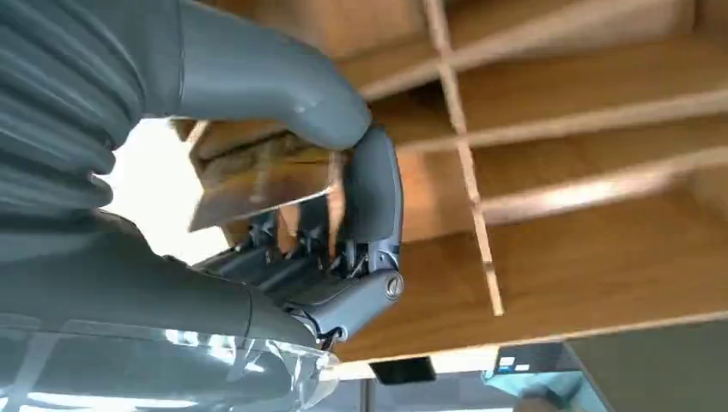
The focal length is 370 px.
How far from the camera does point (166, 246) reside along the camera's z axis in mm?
344

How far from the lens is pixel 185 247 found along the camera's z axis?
1.136ft

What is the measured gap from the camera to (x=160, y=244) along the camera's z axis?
13.42 inches

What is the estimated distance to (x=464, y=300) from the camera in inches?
7.85
